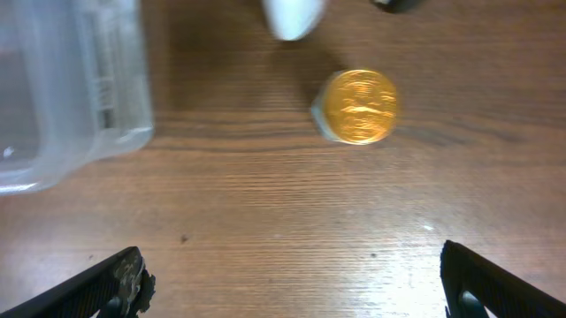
The distance between the lens and the white bottle near [294, 14] is 147mm.
Measured left/right from the fingertips, the white bottle near [294, 14] sits 6mm right.
In the gripper frame, the vertical correction needed to align with the white bottle near [294, 14] is 77mm up.
